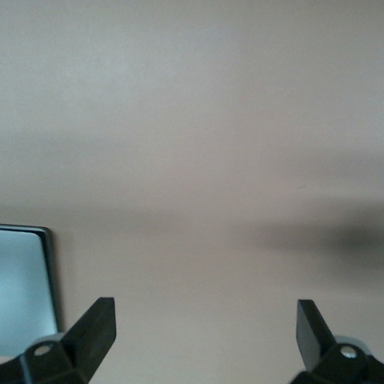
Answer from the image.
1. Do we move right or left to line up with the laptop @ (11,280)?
Should be left.
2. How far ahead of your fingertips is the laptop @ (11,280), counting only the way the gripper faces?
About 260 millimeters, forward only.
